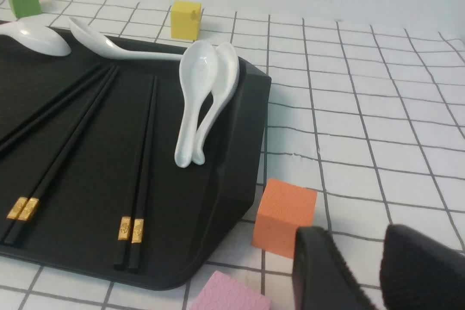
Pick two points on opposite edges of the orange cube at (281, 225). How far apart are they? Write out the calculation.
True size ≈ 5.3 cm
Opposite edges: (274, 253), (293, 184)
Size in the image = √((293 − 274)² + (253 − 184)²) = 72 px
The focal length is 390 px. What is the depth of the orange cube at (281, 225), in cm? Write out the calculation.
Distance = focal length × true size ÷ size in the image = 390 × 5.3 ÷ 72 = 28.7 cm
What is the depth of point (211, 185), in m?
0.326
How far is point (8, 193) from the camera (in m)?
0.324
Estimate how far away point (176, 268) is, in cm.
27.4
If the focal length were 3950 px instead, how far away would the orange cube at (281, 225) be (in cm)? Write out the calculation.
Distance = focal length × true size ÷ size in the image = 3950 × 5.3 ÷ 72 = 290.8 cm
